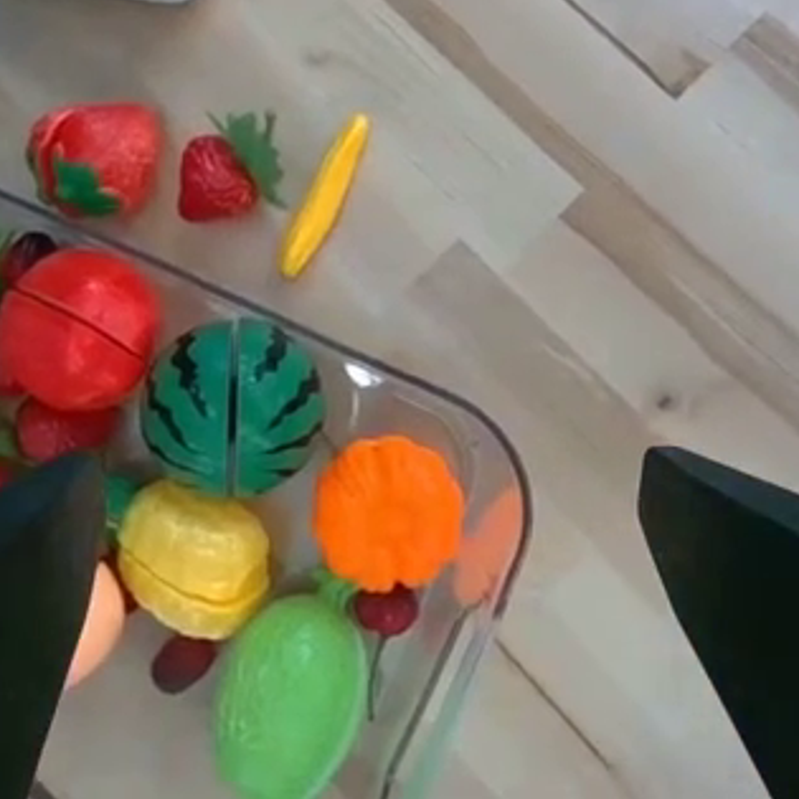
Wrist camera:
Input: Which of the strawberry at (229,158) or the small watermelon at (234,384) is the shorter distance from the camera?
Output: The small watermelon
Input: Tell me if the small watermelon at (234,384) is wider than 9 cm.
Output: Nope
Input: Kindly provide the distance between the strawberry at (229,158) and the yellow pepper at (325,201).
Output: Around 3.9 cm
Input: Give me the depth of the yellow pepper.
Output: Around 30.9 cm
